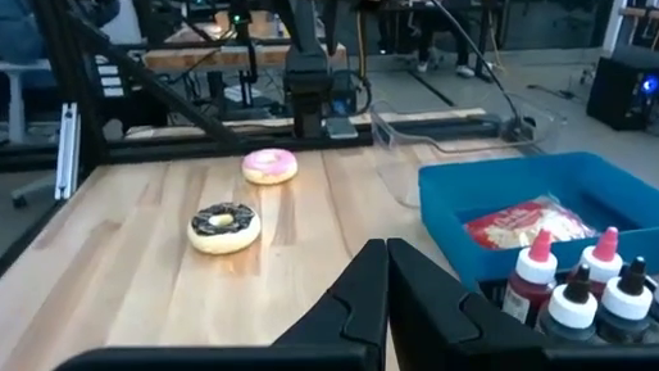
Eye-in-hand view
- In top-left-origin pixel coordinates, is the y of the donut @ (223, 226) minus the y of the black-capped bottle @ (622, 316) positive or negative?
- Negative.
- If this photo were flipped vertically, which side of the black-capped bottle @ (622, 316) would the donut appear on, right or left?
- Left.
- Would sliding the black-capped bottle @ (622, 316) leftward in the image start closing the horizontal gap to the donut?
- Yes.
